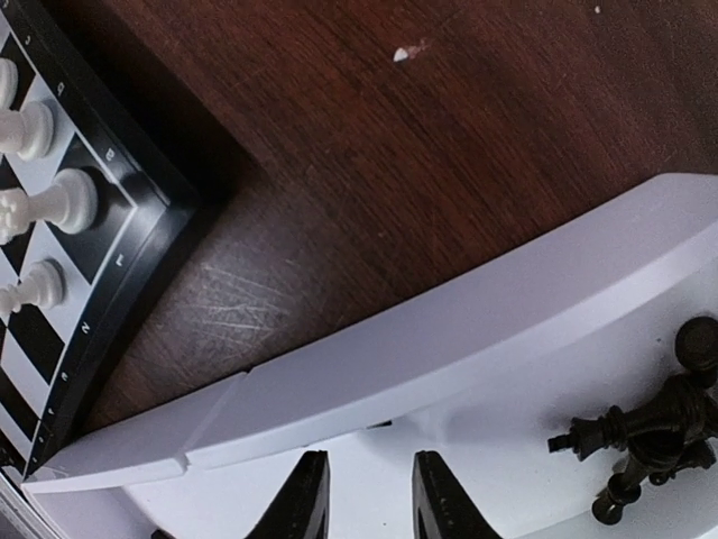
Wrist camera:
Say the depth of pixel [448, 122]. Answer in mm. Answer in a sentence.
From the viewpoint of this photo, pixel [448, 122] is 83 mm away.

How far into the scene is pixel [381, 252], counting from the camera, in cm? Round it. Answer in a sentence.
From where the picture was taken, pixel [381, 252] is about 9 cm away.

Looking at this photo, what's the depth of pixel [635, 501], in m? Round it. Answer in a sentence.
The camera is separated from pixel [635, 501] by 0.08 m.

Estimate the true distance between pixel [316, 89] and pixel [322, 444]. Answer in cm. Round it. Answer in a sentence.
A straight line from pixel [316, 89] to pixel [322, 444] would be 10 cm long.

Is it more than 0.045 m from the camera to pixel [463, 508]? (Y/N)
Y

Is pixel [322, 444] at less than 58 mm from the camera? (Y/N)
N

